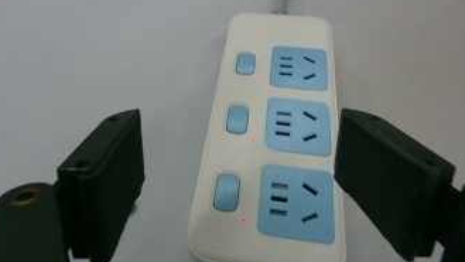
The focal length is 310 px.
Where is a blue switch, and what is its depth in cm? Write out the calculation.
Pixel: (228, 181)
Edge pixels: (224, 211), (229, 175)
Apparent size = sqrt((229 - 224)^2 + (211 - 175)^2) = 36 px
Physical size: about 1.8 cm
Distance from the camera = focal length * physical size / apparent size = 310 * 1.8 / 36 = 15.5 cm
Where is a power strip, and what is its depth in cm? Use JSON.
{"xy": [267, 231], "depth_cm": 13.8}
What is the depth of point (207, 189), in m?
0.152
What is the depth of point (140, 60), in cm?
24.2
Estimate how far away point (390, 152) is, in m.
0.076
